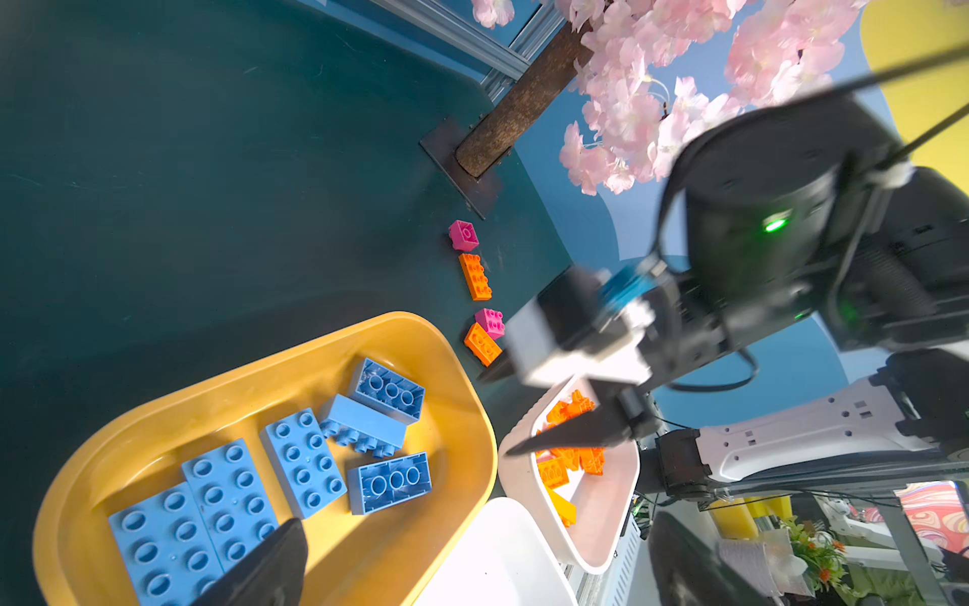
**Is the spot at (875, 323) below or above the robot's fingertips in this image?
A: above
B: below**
A

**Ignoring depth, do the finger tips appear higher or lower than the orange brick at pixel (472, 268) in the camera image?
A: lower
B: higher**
A

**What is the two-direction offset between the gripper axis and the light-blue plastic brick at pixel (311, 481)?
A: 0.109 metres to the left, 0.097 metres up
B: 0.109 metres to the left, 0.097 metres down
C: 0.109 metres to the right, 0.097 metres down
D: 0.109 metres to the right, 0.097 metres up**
B

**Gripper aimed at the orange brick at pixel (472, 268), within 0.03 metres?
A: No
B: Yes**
A

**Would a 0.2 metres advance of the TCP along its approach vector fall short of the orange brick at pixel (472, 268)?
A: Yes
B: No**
A

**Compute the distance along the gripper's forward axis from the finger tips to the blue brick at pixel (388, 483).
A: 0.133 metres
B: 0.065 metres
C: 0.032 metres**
A

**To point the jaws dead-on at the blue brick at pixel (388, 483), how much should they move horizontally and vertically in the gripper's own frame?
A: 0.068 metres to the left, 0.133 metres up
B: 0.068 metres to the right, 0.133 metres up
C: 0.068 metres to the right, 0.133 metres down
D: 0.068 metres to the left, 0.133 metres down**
D

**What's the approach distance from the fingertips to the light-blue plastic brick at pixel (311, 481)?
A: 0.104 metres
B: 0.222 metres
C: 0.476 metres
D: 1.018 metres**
A

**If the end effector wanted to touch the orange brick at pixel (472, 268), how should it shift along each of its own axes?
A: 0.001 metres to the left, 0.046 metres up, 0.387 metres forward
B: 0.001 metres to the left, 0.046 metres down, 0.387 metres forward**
B

